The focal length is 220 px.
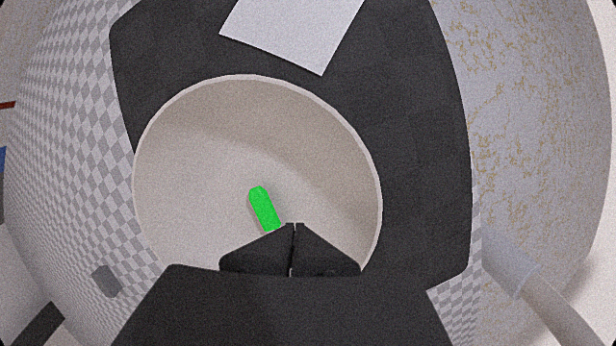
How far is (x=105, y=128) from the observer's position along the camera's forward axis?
0.17m

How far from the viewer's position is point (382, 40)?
15.3 centimetres

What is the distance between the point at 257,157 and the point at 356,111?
90 millimetres

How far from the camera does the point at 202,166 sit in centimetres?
17.4

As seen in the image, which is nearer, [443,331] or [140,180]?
[443,331]

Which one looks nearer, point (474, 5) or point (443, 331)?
point (443, 331)

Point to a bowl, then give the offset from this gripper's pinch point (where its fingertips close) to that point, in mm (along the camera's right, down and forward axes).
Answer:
[243, 154], offset (-46, -53, 47)

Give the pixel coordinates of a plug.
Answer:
[264,209]

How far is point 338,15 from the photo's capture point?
14.6cm

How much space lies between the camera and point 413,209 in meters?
0.20

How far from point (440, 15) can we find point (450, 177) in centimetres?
104.8

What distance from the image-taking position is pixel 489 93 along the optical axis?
0.81 metres

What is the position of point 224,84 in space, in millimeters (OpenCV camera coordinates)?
(-50, -53, 116)

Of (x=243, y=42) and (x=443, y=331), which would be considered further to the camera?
(x=243, y=42)

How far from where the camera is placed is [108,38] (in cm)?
14.0

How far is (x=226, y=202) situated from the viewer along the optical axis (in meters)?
0.19

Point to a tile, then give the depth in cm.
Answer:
(293, 28), 14.9 cm

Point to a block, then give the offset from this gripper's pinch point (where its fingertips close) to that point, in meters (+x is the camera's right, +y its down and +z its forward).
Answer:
(106, 281), offset (-0.314, 0.136, 0.079)

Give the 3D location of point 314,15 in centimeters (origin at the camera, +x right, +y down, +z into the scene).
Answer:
(0.5, -12.9, 14.6)

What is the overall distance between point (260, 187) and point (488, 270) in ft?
1.64

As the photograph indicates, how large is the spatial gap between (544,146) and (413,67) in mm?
1750
